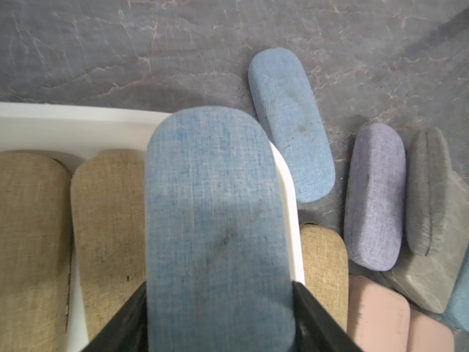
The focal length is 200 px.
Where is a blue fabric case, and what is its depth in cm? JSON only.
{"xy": [281, 91], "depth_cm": 20.4}
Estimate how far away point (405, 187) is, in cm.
23.0
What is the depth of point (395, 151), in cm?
23.2
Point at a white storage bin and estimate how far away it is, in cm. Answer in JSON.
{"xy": [69, 133], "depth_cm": 13.2}
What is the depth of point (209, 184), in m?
0.076
